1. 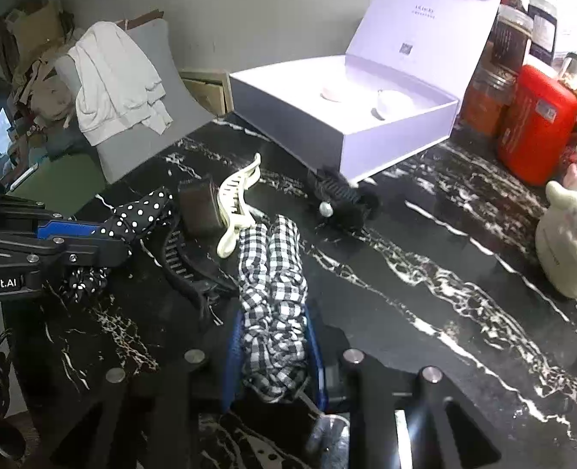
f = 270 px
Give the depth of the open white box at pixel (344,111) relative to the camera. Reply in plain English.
About 34.0 centimetres from the camera.
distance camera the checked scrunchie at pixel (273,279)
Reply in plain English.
Depth: 11.9 centimetres.
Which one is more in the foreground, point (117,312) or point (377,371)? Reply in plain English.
The nearer one is point (377,371).
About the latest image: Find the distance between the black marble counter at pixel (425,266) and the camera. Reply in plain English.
Roughly 18.3 centimetres.
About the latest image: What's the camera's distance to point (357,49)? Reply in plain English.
Its depth is about 36.6 centimetres.
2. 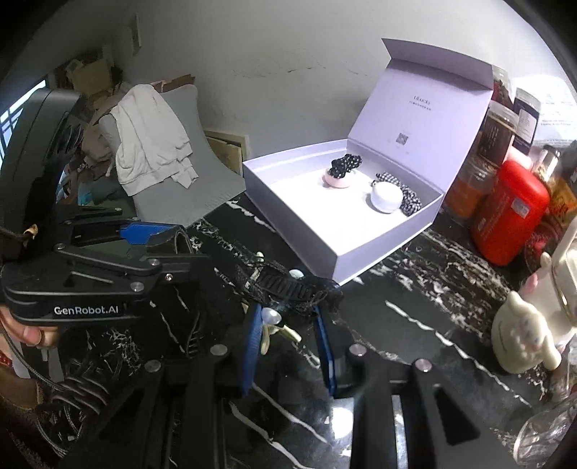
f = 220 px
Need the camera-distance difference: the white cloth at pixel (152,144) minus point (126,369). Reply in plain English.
49.3 centimetres behind.
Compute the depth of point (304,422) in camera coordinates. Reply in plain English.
Around 14.6 centimetres.
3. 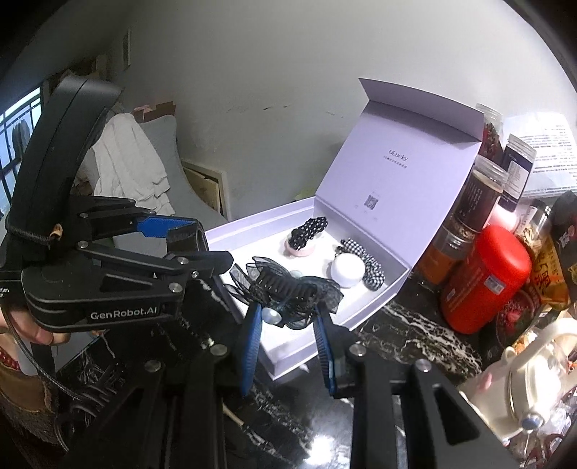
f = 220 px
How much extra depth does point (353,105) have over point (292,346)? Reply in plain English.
Point (353,105) is 15.4 centimetres farther back.
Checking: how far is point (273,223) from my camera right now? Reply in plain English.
Depth: 39.2 centimetres.
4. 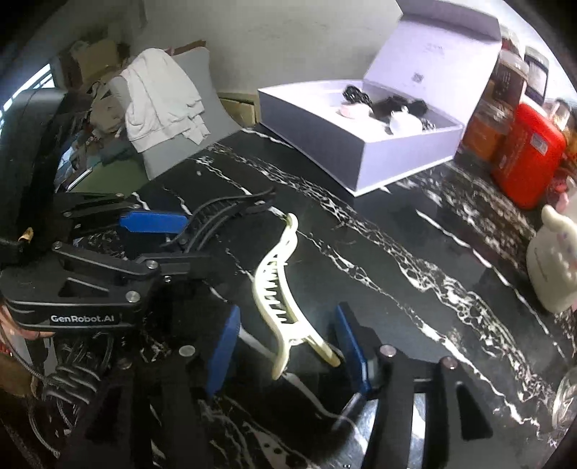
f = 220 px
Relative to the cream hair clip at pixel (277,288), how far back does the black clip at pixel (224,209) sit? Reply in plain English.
That's about 4.3 centimetres.
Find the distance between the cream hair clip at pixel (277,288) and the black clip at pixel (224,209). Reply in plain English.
roughly 8.5 centimetres
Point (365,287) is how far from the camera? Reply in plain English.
14.7 centimetres, roughly.
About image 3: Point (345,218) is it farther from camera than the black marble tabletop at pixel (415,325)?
Yes.
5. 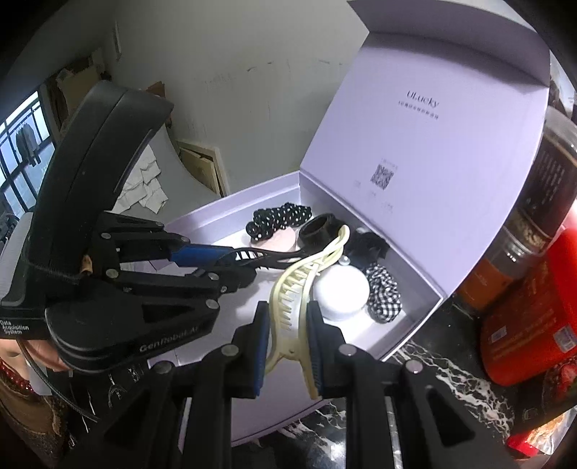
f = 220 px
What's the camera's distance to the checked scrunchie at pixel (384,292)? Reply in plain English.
Around 17.9 centimetres.
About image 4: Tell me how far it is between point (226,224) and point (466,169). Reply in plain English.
~34.2 centimetres
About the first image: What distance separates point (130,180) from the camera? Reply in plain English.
Approximately 26.5 centimetres.
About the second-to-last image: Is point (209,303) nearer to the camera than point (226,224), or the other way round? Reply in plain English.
Point (209,303) is nearer the lens.
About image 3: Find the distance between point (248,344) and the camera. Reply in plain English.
8.5 centimetres, roughly.
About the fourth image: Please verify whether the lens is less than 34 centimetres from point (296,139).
Yes.
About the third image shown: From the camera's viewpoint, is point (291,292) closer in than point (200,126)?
Yes.
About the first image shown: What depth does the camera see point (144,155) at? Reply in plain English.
Roughly 74.8 centimetres.
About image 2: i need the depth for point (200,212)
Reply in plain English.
The camera is 78.3 centimetres from point (200,212).
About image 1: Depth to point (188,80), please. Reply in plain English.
92.8 centimetres, roughly.
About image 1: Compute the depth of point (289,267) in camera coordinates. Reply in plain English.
Its depth is about 12.5 centimetres.
